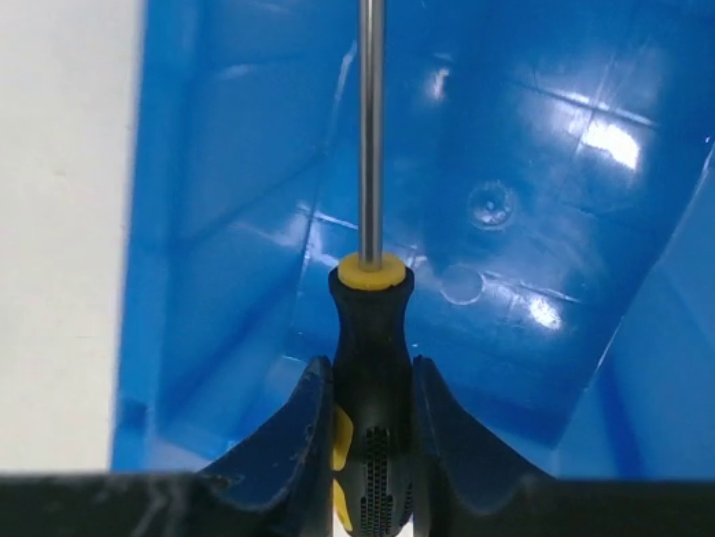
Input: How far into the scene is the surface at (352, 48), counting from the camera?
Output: 21.1cm
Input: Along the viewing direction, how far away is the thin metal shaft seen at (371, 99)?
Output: 11.7cm
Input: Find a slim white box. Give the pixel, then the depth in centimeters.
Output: I can't find the slim white box in this picture.
